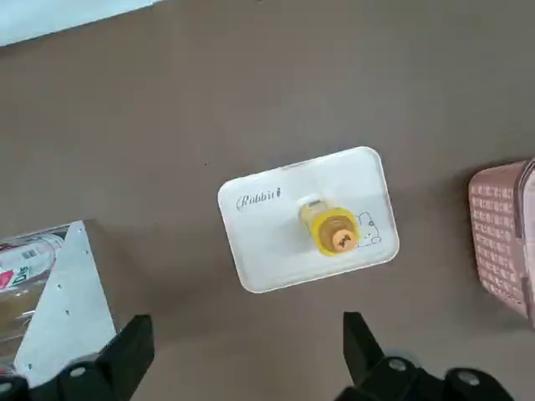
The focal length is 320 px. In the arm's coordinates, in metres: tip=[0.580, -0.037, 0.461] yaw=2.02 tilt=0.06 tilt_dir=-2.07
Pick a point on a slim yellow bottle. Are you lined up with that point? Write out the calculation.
Slim yellow bottle: at (333, 227)
Spot straight below the gripper: (273, 214)
Error right in the image: about 0.081 m
Error up in the image: about 0.003 m
Image right, in the arm's axes = (cos(yaw), sin(yaw)) = (cos(2.02), sin(2.02)) = (-0.434, 0.901)
Image up, in the arm's axes = (-sin(yaw), cos(yaw)) = (-0.901, -0.434)
Move = error right * image right + error up * image up = 0.081 * (-0.434, 0.901) + 0.003 * (-0.901, -0.434) = (-0.038, 0.072) m
New position = tip + move = (0.580, -0.037) + (-0.038, 0.072) = (0.542, 0.035) m
Length of the move = sqrt((-0.038)^2 + 0.072^2) = 0.081 m
Lined up (within 0.02 m)? 0.081 >= 0.02, so no
